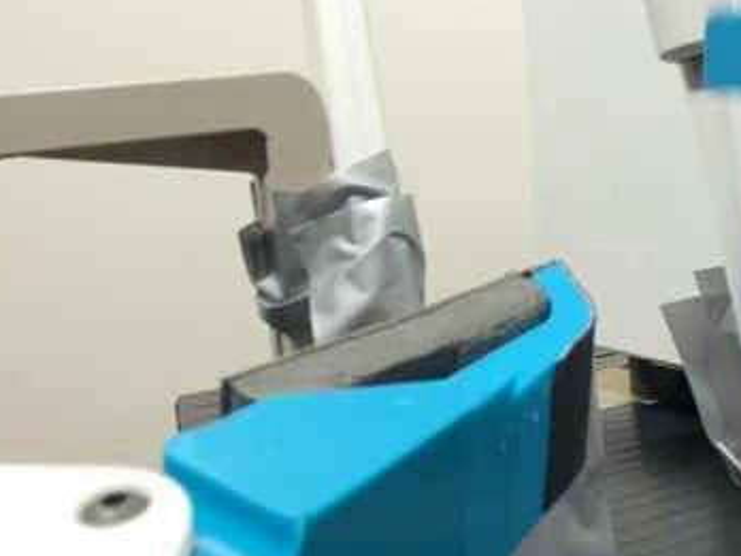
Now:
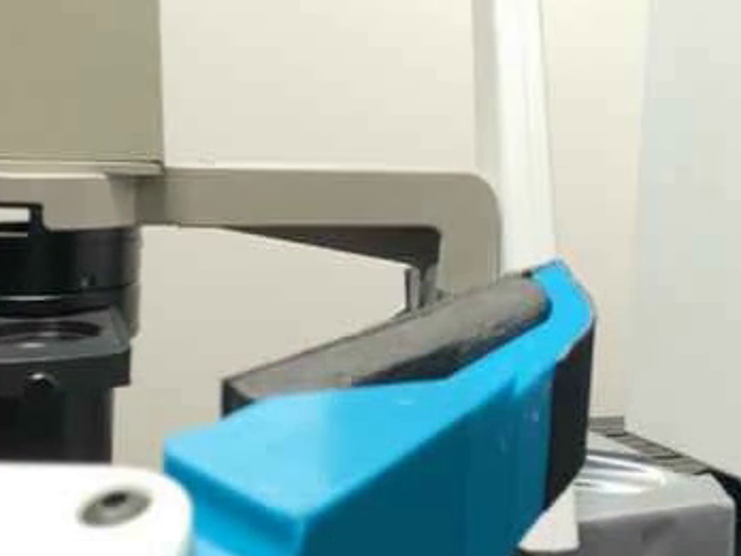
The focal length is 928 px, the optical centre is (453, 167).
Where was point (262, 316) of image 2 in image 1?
[194, 278]
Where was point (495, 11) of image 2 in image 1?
out of view
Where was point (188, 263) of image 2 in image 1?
[110, 235]
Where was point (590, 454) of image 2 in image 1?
hidden
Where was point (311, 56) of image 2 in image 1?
[204, 11]
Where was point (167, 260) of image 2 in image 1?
[87, 236]
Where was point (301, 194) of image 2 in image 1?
[111, 112]
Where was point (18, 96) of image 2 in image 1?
out of view
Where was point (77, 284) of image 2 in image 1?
out of view
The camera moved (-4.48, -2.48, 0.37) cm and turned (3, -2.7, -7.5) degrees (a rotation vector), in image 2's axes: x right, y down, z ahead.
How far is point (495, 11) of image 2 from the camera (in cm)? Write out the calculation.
Match in image 1: out of view, so can't triangulate
Estimated depth ≈ 35.8 cm
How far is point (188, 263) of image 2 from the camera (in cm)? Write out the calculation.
Match in image 1: (110, 235)
Lens distortion: small
With the camera's turn undone = (110, 235) rotated by (-3, 2.7, 7.5) degrees = (149, 240)
Parallax in x = 149 − 188 = -39 px
Pixels from centre = 149 − 453 = -304 px
Depth = (focal length × move right − pixels from centre × move ahead) / parallax = (928 × (-4.48) − (-304) × 0.37) / (-39) = (-4157.44 − (-112.48)) / (-39) = -4044.96 / (-39) = 103.7 cm
